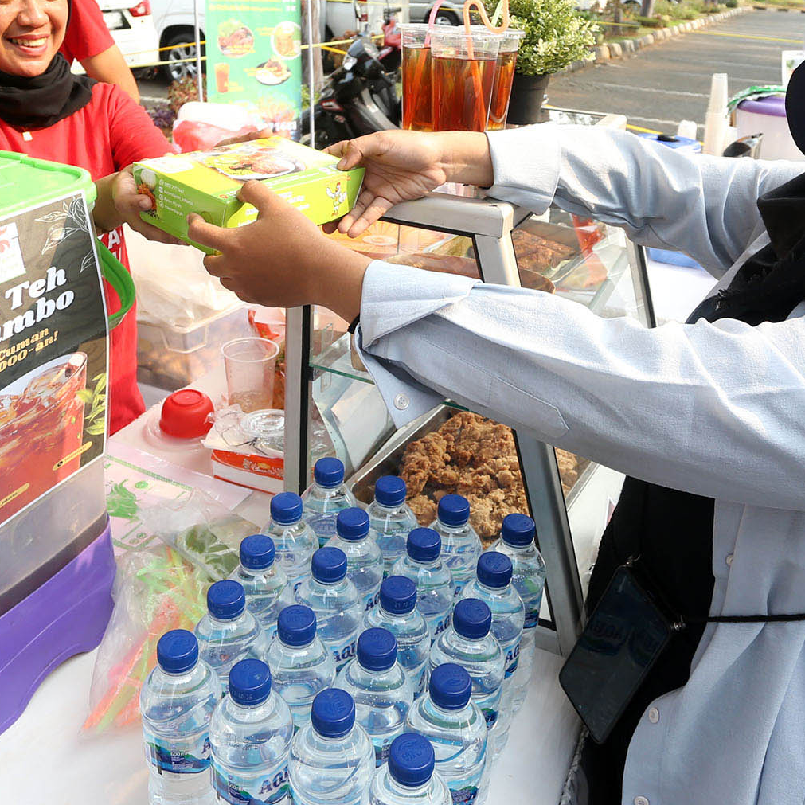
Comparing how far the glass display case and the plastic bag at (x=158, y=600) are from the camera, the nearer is the plastic bag.
